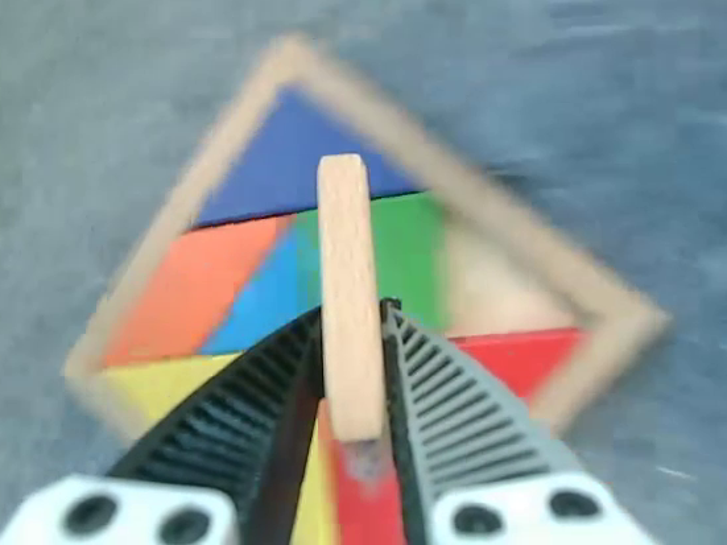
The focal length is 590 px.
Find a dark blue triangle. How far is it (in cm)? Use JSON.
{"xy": [273, 176], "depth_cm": 16.1}
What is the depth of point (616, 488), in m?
0.147
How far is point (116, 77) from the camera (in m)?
0.186
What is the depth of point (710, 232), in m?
0.137
